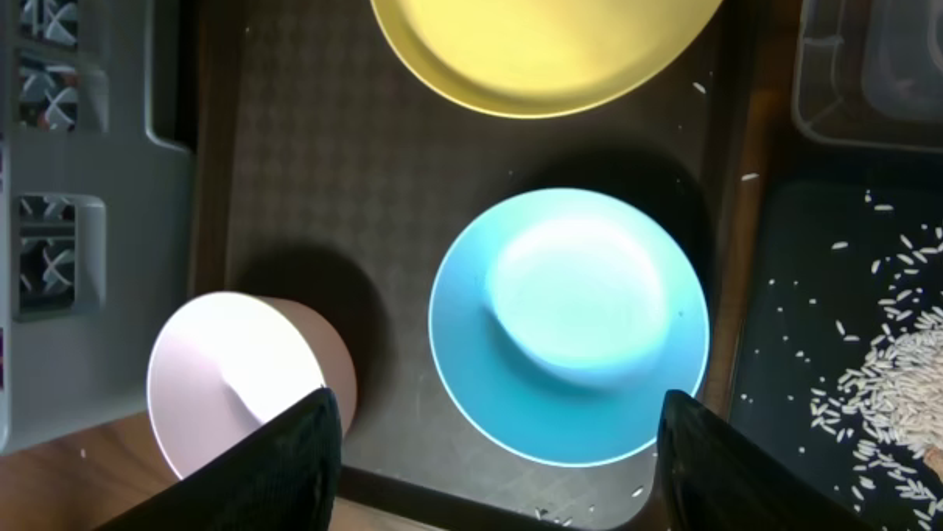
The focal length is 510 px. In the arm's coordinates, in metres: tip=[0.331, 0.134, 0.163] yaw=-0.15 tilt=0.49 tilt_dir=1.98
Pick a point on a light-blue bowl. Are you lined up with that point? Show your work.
Light-blue bowl: pixel (568, 315)
Going straight down, the gripper lands at: (584, 312)
Offset right in the image ≈ -0.008 m
Offset up in the image ≈ -0.002 m
Image right, in the arm's axes = (cos(yaw), sin(yaw)) = (cos(-0.15), sin(-0.15)) = (0.989, -0.149)
Image up, in the arm's axes = (-sin(yaw), cos(yaw)) = (0.149, 0.989)
Move = offset right · image right + offset up · image up = -0.008 · (0.989, -0.149) + (-0.002) · (0.149, 0.989) = (-0.008, -0.001) m
New position = tip + move = (0.331, 0.134) + (-0.008, -0.001) = (0.323, 0.133) m
Distance to move = √((-0.008)² + (-0.001)²) = 0.008 m
Lined up (within 0.02 m)? 0.008 < 0.02, so yes
